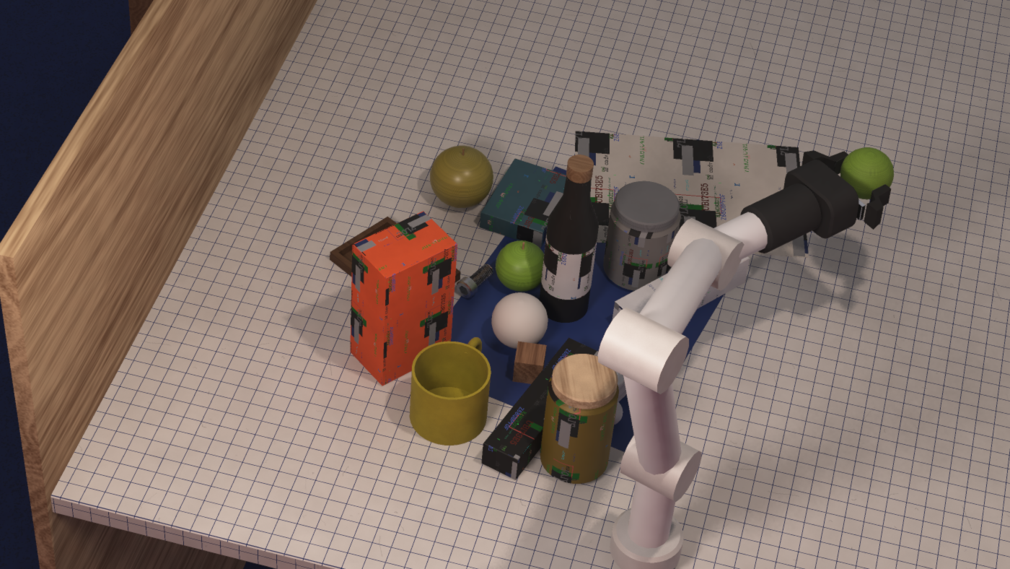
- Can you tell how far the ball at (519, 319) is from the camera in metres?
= 2.48
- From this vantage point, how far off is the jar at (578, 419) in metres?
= 2.30
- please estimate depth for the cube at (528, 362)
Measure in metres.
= 2.46
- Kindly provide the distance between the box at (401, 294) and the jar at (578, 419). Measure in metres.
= 0.25
